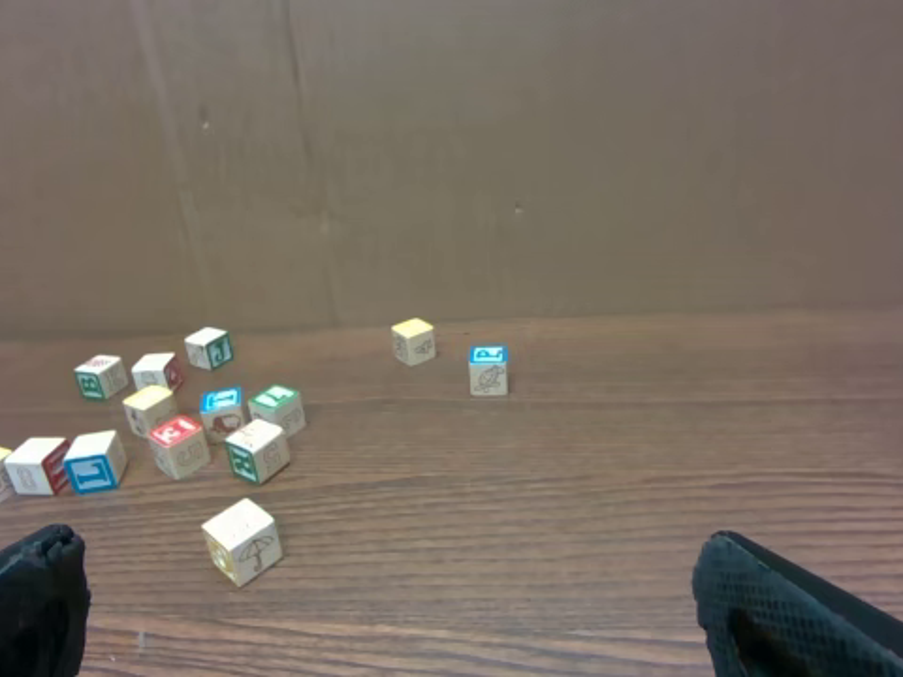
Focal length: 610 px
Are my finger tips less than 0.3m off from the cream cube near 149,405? No.
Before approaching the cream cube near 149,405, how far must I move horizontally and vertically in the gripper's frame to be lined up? Left: 0.203m / down: 0.177m.
